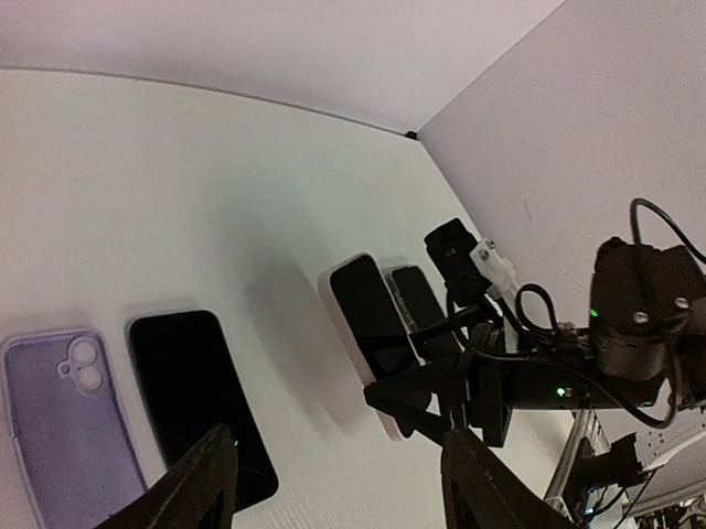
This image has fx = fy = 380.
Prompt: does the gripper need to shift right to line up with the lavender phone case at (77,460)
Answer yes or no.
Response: No.

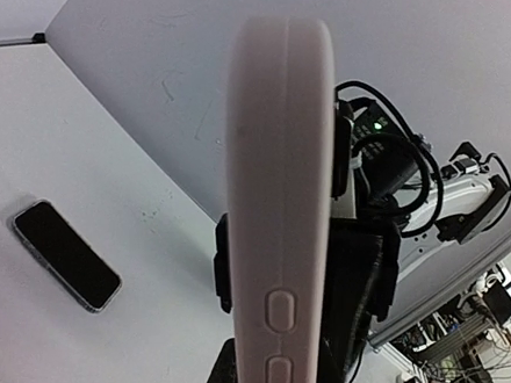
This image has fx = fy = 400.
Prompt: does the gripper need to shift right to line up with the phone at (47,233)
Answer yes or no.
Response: No.

